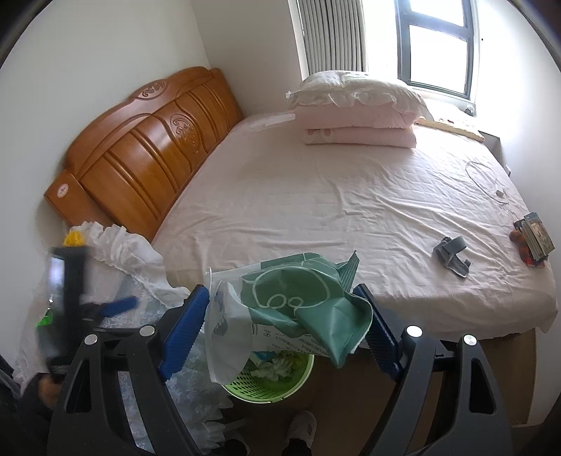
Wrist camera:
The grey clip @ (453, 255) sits 0.533 meters from the camera.
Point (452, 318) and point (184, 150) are 1.364 meters apart.
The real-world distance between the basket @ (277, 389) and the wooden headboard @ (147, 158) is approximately 1.067 meters.
